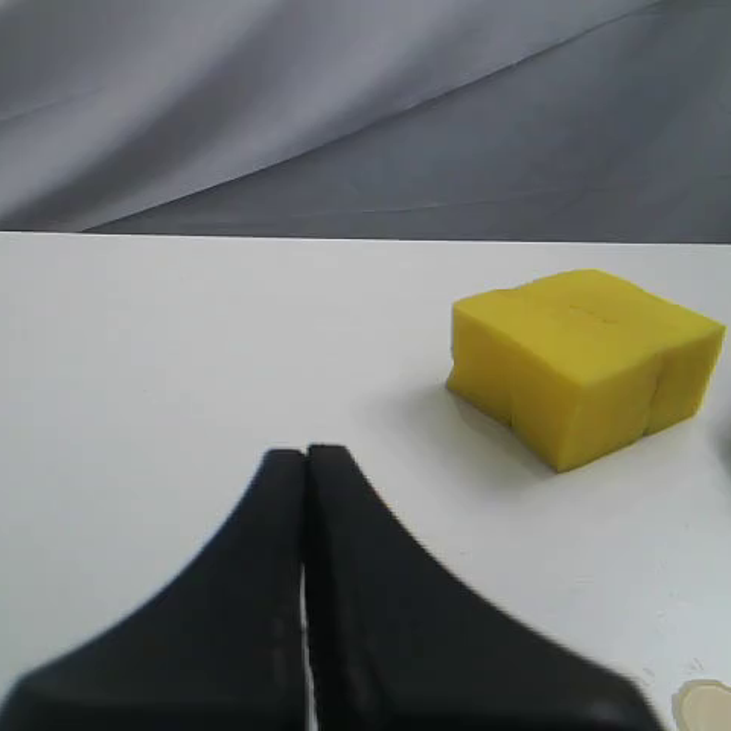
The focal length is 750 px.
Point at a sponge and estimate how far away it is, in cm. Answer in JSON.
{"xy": [582, 363], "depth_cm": 39.3}
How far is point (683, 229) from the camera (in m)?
1.330
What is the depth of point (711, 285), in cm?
62.1
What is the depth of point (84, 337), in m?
0.524
